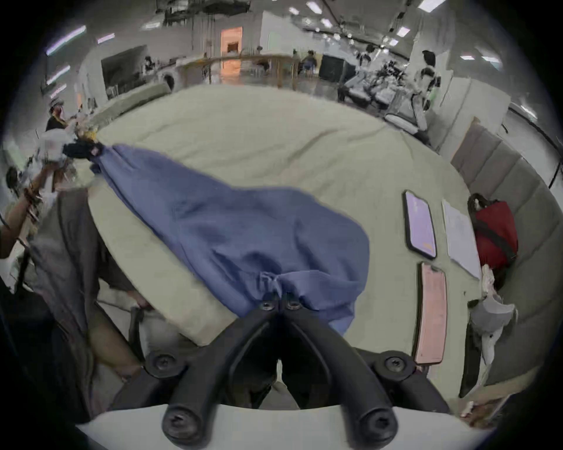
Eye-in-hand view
distance camera the shirt located at [243, 234]
Answer:
16.7 cm
What is the distance between the camera and the spot at [336, 206]?
Answer:
25.5 cm
Quick one: depth of the spot at [139, 261]?
Answer:
16.6 cm
What distance is the spot at [281, 100] from the camera at?
Answer:
63.2 cm
how far between the spot at [281, 100] and the shirt located at [243, 234]
Answer:
75.4 cm
